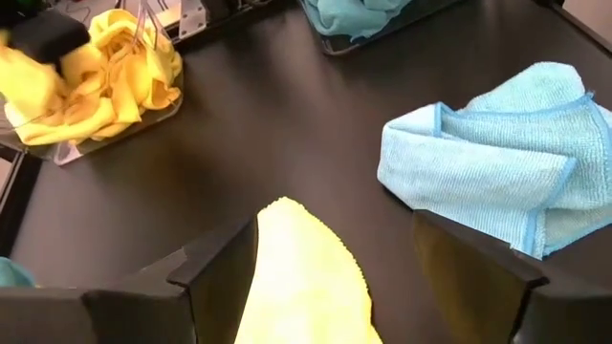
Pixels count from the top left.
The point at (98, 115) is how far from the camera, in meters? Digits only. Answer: 0.410
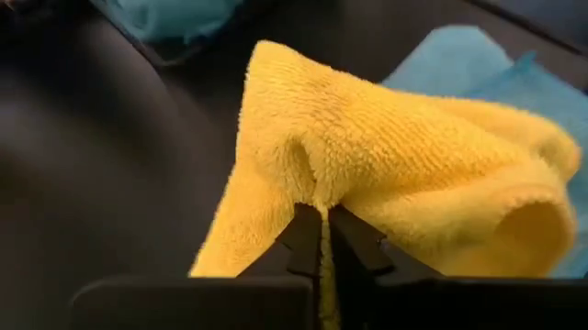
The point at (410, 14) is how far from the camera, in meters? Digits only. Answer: 0.240
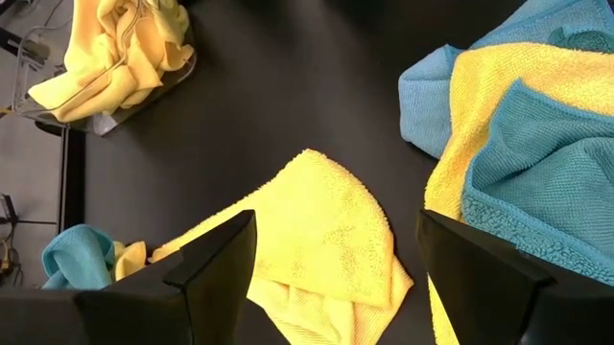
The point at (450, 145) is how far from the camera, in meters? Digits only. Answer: 0.233
